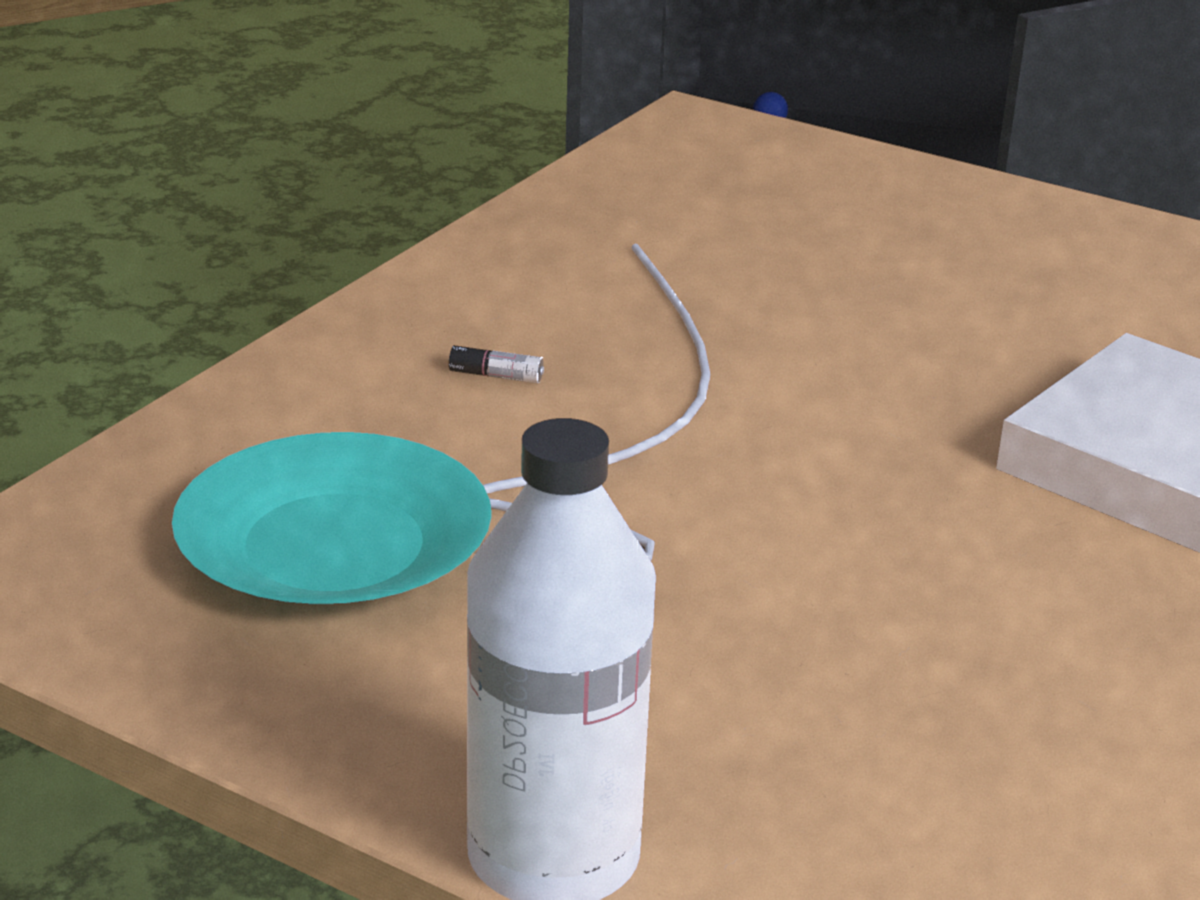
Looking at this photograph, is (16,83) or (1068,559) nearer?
(1068,559)

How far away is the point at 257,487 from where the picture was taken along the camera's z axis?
98.7cm

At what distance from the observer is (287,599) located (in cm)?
89.1

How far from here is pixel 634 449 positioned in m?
1.04

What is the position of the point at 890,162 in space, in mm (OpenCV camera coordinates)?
(198, -195, 1387)

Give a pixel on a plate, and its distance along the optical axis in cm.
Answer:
[331, 517], 97.8 cm

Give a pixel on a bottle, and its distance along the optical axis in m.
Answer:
(558,679), 0.707 m

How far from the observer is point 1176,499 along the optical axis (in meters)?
0.98

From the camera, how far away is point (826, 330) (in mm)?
1171

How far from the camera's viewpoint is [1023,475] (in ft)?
3.39

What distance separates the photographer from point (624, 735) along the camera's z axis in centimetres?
73.3

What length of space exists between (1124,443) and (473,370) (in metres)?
0.34

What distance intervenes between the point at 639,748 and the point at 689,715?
11.8 cm

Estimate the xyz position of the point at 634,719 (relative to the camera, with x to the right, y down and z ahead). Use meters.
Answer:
(0.012, 0.097, 0.735)

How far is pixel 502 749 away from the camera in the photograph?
0.73 m

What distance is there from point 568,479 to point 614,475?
0.34 m

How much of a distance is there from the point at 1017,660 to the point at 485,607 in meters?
0.30

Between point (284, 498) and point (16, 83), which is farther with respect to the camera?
point (16, 83)

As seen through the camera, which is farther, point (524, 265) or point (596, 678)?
point (524, 265)
